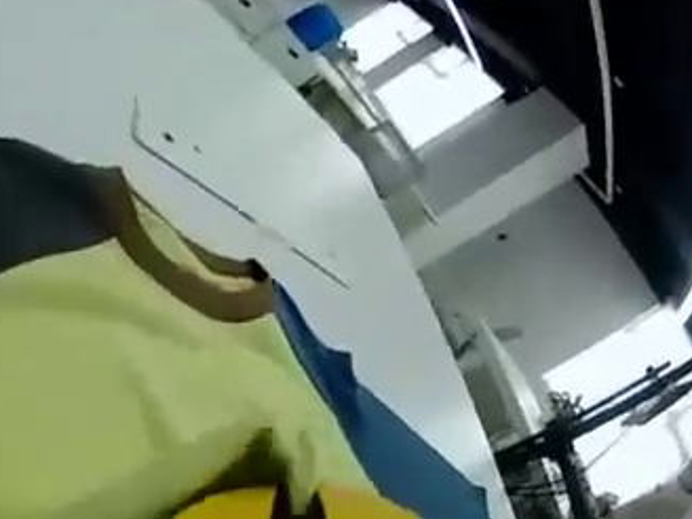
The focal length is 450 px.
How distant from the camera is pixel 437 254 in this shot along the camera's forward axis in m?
4.793

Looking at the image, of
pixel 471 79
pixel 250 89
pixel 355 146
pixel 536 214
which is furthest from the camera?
pixel 471 79

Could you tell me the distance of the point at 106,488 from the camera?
0.116 meters

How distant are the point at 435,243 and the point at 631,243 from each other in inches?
96.55

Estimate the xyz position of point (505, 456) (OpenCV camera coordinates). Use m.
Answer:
(0.397, 0.461, 0.950)

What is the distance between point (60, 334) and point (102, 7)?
0.359 m

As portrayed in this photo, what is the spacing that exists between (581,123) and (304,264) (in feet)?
14.984

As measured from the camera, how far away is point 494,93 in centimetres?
555.5

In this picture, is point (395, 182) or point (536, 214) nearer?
point (395, 182)

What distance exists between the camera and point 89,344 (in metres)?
0.150

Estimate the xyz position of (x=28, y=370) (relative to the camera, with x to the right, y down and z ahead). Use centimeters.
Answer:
(-10.5, 3.5, 11.8)

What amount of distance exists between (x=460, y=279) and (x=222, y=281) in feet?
17.067

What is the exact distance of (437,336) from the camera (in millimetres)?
806

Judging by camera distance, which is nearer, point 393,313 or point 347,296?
point 347,296

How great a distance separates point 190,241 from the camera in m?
0.259

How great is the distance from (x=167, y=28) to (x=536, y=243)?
519.0cm

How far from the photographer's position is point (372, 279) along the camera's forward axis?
598 mm

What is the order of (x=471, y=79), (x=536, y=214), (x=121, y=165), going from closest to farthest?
(x=121, y=165) → (x=536, y=214) → (x=471, y=79)

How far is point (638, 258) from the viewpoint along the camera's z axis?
4.384 metres

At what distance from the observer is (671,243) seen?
145.44 inches

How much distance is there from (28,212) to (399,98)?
6.411 metres

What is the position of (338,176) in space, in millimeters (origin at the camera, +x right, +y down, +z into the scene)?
(-12, -151, 797)

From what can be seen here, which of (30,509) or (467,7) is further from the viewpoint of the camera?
(467,7)
